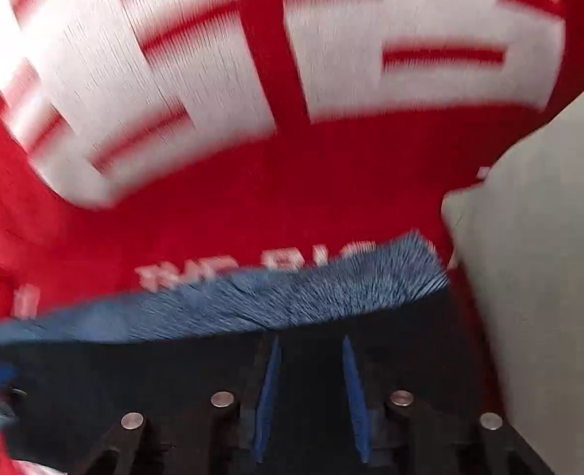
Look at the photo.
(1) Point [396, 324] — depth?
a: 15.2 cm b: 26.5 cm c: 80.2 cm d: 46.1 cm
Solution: a
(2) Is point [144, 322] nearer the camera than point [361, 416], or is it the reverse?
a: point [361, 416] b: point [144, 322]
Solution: a
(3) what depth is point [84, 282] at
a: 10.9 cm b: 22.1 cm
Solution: b
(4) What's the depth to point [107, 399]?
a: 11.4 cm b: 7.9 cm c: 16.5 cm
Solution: c
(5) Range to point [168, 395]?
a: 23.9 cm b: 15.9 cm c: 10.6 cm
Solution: b
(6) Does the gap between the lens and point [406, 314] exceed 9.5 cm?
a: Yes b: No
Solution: a
